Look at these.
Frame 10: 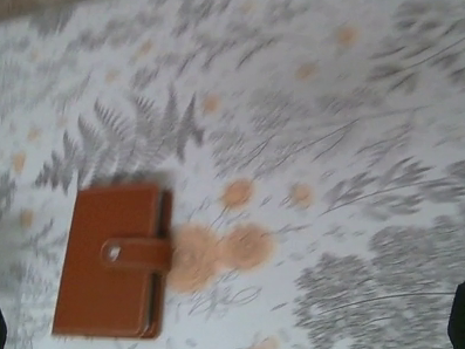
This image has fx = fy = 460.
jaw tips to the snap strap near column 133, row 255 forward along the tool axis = 7 inches
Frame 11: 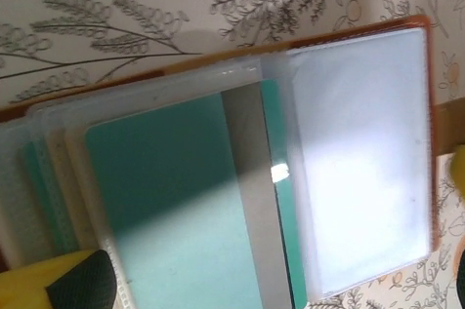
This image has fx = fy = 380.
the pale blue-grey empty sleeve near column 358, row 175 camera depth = 5 inches
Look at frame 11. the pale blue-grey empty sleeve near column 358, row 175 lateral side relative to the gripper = Right
